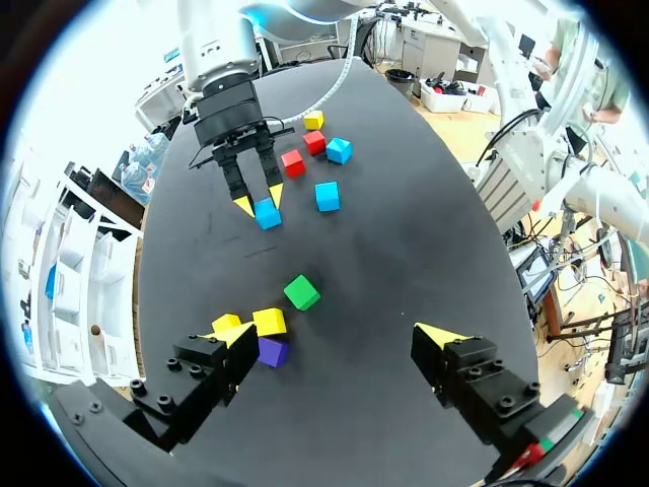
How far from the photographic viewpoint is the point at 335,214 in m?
0.311

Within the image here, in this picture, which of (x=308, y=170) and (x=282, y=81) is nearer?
(x=308, y=170)

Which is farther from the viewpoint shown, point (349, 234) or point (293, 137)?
point (293, 137)

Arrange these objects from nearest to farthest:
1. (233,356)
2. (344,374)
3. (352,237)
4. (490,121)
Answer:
1. (233,356)
2. (344,374)
3. (352,237)
4. (490,121)

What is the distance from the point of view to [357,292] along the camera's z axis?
0.268m

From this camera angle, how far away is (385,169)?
0.333 metres

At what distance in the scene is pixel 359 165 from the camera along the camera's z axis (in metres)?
0.341

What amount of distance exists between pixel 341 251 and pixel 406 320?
0.126 m

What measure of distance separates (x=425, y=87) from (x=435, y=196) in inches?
70.37

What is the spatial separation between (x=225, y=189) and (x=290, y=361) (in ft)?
1.045

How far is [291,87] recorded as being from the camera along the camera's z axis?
19.00 inches

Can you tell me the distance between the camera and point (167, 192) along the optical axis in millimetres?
385

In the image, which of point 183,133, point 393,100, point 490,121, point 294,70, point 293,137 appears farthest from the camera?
point 490,121

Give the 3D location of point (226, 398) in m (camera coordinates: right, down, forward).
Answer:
(-0.044, 0.061, 0.063)

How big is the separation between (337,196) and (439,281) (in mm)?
182

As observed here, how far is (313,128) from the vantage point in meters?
0.384

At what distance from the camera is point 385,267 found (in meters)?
0.275

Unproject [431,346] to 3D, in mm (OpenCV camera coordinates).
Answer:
(44, 45, 83)

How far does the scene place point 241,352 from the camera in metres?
0.085

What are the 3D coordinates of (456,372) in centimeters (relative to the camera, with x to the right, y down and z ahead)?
(4.4, 4.5, 5.8)

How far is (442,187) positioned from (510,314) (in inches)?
9.13

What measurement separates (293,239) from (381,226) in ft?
0.418

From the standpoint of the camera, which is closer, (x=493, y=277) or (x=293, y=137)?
(x=493, y=277)
